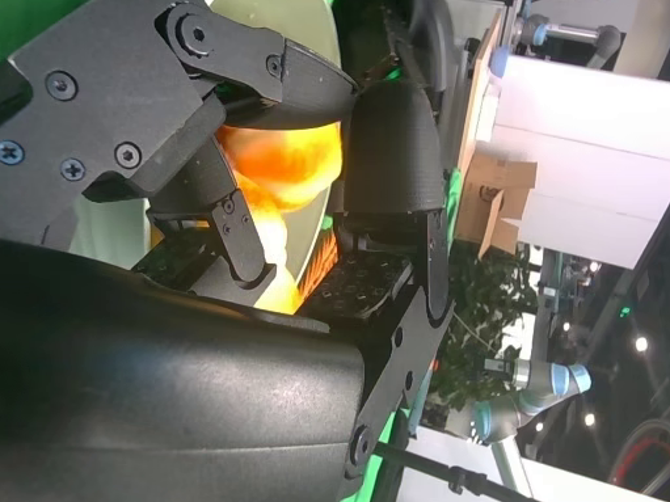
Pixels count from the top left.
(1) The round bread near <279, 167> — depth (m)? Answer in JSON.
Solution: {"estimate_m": 0.259}
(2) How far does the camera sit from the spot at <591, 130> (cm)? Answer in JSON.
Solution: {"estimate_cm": 230.9}
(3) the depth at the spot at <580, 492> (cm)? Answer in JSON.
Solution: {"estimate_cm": 177.6}
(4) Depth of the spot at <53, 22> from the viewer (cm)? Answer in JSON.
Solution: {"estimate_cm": 22.6}
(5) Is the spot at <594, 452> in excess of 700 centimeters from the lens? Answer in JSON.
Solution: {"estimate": false}
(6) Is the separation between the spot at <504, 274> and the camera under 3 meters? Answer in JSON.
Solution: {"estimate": false}
